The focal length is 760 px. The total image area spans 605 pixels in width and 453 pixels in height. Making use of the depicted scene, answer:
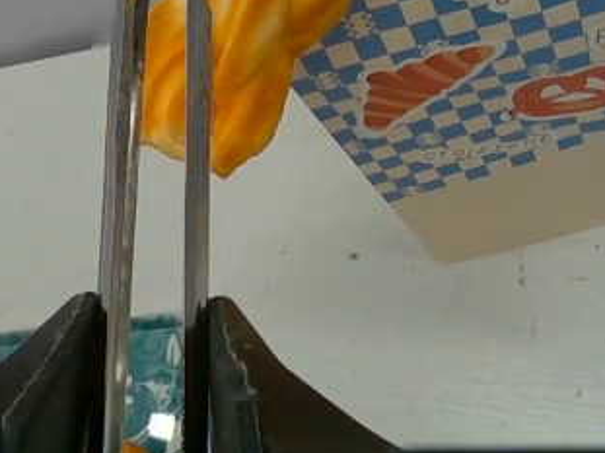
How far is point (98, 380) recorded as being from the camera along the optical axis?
131 mm

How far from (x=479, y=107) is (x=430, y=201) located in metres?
0.09

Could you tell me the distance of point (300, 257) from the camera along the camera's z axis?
1.881 ft

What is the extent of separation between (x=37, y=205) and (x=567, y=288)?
1.529ft

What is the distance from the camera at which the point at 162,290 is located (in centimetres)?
61.2

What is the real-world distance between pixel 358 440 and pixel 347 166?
1.665 feet

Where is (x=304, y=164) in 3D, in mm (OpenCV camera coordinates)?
(0, -48, 597)

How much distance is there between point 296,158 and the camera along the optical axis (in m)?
0.60

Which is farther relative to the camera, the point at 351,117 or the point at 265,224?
the point at 265,224

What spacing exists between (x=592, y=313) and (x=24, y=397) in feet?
1.46

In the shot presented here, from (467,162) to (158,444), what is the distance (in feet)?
1.04

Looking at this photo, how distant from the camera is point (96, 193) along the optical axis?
0.68 m

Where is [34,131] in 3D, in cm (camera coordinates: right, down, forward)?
(-27.0, -9.6, 73.9)

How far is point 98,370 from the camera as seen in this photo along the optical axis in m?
0.13

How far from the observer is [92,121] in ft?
2.32

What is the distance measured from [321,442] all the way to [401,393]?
0.45 metres

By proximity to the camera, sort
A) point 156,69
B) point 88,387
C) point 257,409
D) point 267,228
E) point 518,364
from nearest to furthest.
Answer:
point 257,409, point 88,387, point 156,69, point 518,364, point 267,228

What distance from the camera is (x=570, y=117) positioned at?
0.37m

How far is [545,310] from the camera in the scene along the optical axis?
49.4 cm

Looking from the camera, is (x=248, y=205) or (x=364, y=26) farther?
(x=248, y=205)

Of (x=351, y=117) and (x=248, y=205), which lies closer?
(x=351, y=117)

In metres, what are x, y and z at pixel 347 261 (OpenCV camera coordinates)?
(0.030, 0.025, 0.557)

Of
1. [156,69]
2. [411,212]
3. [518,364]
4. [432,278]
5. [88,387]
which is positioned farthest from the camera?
[432,278]
